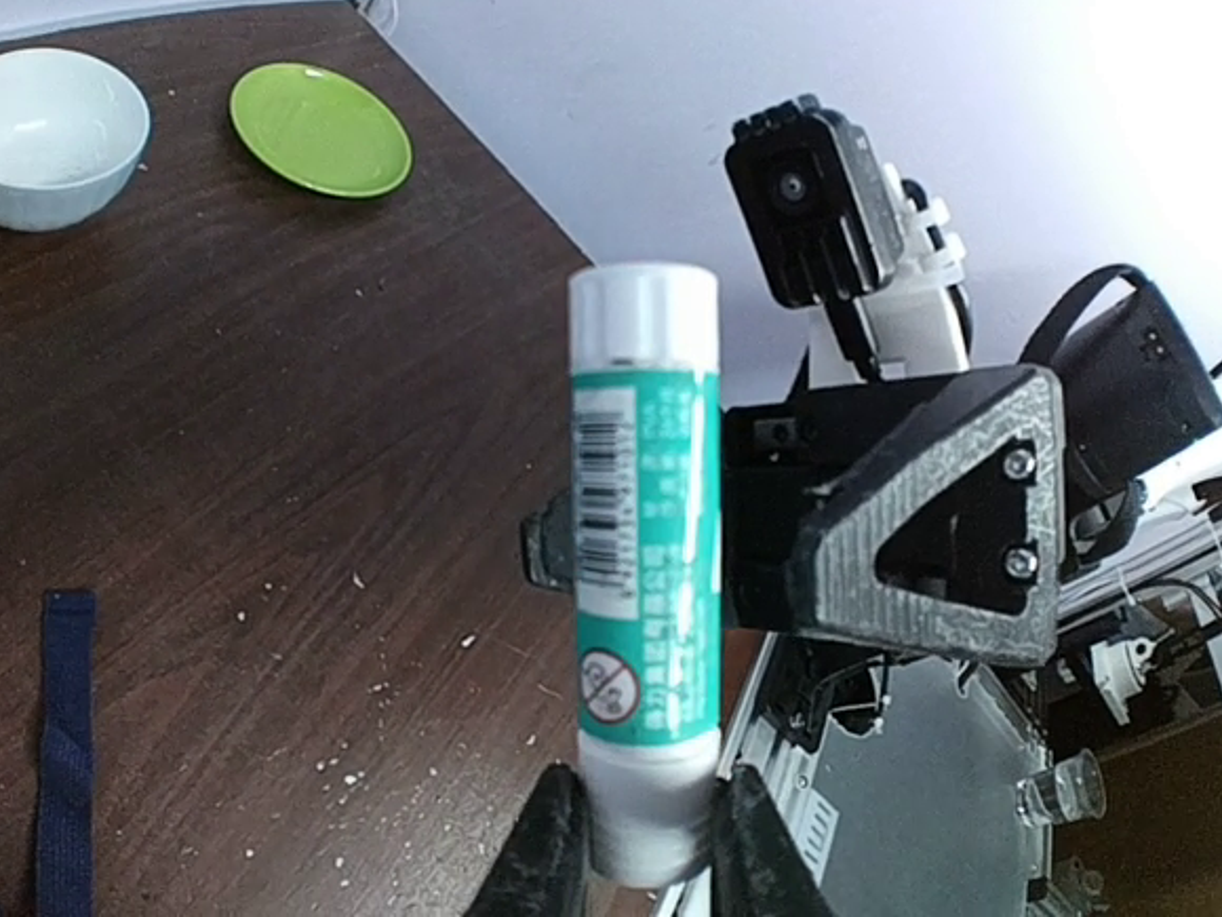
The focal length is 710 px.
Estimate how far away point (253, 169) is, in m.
0.417
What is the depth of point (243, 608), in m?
0.290
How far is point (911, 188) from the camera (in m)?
0.178
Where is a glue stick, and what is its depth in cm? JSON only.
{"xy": [645, 317], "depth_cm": 8.3}
